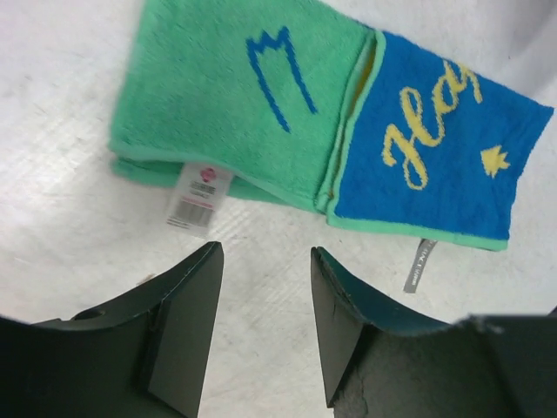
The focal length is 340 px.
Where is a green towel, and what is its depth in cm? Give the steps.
Location: (237, 86)
Edges: (129, 64), (344, 123)
Size in pixels = √((344 − 129)² + (123 − 64)²) = 223 px
Real size ≈ 13.1 cm
Distance from the camera = focal length × real size / size in pixels = 340 × 13.1 / 223 = 20.0 cm
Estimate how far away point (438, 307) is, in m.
0.317
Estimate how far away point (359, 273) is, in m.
0.272
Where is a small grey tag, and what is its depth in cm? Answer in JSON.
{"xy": [426, 246], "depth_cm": 29.2}
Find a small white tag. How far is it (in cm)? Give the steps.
Location: (204, 183)
Edges: (186, 229), (211, 165)
Size in pixels = √((211 − 186)² + (229 − 165)²) = 69 px
Real size ≈ 4.3 cm
Distance from the camera = focal length × real size / size in pixels = 340 × 4.3 / 69 = 21.2 cm
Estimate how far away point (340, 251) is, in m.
0.260
